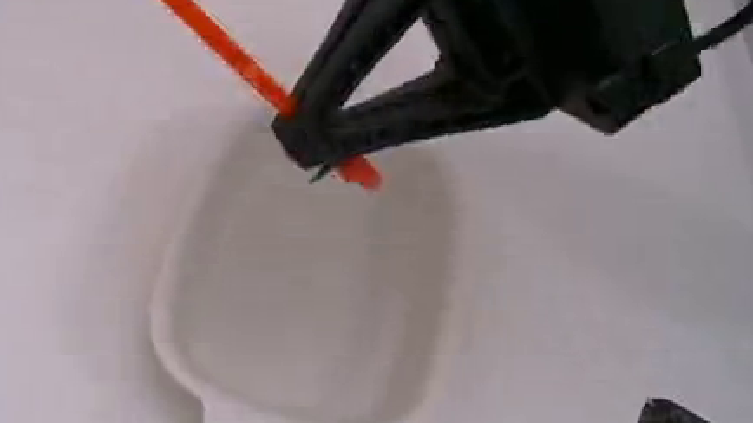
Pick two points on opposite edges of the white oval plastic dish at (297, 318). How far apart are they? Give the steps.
Physical span ≈ 14.5 cm
Edges: (155, 288), (450, 335)
Apparent span = √((450 - 155)² + (335 - 288)²) = 299 px
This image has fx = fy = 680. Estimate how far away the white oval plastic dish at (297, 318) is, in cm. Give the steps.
Depth = focal length · physical span / apparent span = 680 · 14.5 / 299 = 33.0 cm
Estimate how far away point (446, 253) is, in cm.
37.0
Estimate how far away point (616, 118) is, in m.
0.187
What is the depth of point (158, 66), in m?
0.453
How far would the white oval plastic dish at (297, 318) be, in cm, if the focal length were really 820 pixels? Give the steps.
Depth = focal length · physical span / apparent span = 820 · 14.5 / 299 = 39.8 cm
